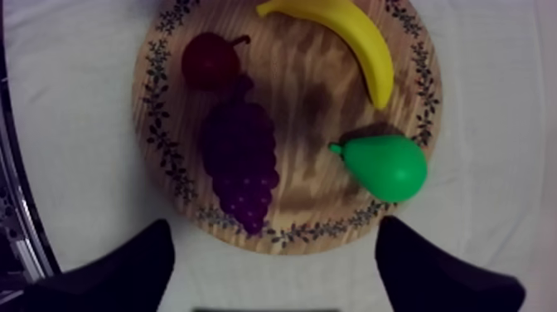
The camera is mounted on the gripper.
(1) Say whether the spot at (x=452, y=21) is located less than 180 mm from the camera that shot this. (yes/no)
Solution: No.
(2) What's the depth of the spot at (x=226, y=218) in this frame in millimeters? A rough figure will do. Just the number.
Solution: 282
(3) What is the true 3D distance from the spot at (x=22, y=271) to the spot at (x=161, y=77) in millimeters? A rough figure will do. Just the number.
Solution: 286
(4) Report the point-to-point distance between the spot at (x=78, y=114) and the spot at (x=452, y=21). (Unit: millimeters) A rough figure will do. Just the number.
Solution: 380
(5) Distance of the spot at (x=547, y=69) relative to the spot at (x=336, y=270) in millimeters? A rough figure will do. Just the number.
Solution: 383
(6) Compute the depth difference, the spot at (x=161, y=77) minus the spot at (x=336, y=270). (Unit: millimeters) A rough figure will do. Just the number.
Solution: -68
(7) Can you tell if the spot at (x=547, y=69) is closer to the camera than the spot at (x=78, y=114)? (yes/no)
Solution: No.
